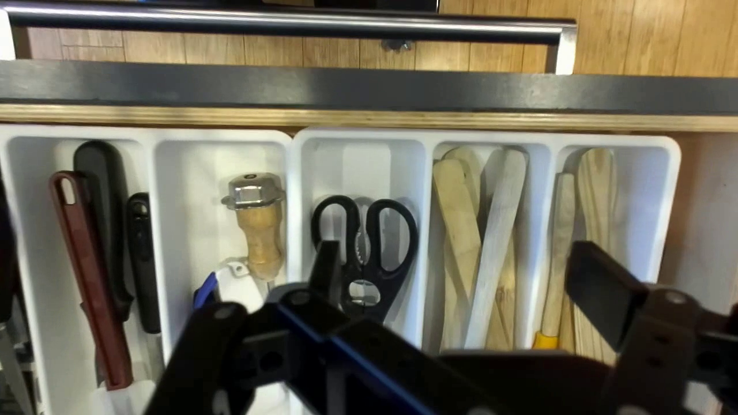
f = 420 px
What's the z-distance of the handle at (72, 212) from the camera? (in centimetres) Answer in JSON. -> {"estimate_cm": 30.4}
